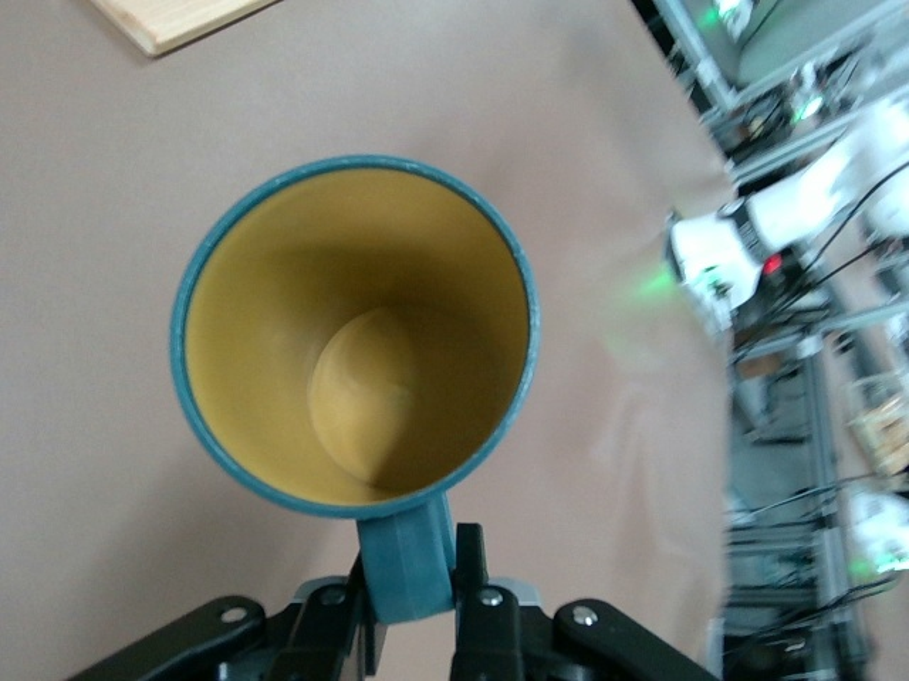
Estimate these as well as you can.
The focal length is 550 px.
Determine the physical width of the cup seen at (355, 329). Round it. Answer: roughly 8 centimetres
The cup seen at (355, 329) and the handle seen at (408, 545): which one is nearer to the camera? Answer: the handle
